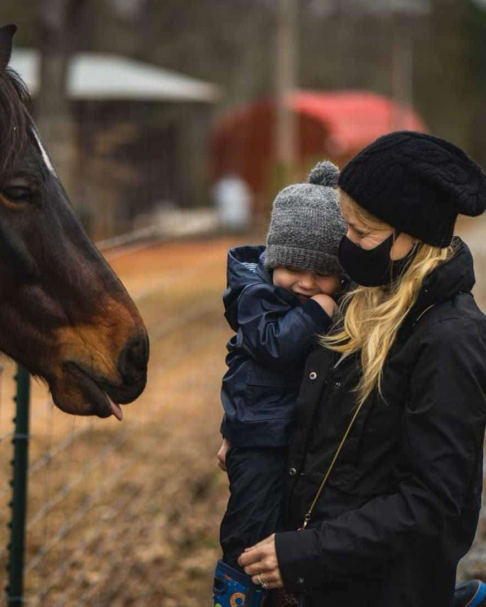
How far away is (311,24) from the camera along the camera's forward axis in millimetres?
38924

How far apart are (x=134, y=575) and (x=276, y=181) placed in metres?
15.7

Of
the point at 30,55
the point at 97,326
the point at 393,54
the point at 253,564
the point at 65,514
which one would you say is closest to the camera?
the point at 253,564

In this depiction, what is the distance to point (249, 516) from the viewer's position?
6.96ft

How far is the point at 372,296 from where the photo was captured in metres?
2.15

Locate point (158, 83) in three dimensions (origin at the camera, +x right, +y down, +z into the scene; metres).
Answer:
(-1.94, -5.07, 23.28)

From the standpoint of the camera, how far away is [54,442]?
24.1ft

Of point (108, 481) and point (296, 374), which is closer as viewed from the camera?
point (296, 374)

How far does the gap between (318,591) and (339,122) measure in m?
26.8

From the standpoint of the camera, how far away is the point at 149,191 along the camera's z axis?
26.2 meters

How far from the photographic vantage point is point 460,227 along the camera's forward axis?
30050 millimetres

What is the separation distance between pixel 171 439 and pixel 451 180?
549 cm

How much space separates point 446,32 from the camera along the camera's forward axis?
153 feet

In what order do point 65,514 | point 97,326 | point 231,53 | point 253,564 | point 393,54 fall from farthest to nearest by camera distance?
point 393,54, point 231,53, point 65,514, point 97,326, point 253,564

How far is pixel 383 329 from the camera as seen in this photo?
2064 millimetres

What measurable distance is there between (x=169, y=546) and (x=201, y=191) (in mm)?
26612

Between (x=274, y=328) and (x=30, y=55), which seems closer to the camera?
(x=274, y=328)

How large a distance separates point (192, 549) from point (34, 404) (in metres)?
3.26

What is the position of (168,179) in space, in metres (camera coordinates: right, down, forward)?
(-2.05, -3.44, 27.92)

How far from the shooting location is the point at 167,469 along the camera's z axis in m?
6.71

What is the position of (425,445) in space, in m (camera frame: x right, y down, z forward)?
(0.35, 0.27, 1.94)

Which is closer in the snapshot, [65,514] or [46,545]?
[46,545]

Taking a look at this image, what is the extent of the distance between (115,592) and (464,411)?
3.26m
